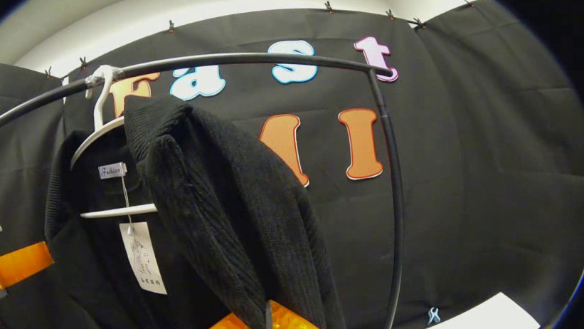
distance from camera to pixel <164, 310>? Answer: Approximately 0.208m.
Please tell me the depth of pixel <434, 161> as seen from the camera. Answer: Somewhere near 0.978m.
Farther one, pixel <277, 278> or pixel <62, 218>? Answer: Pixel <62, 218> is the more distant one.
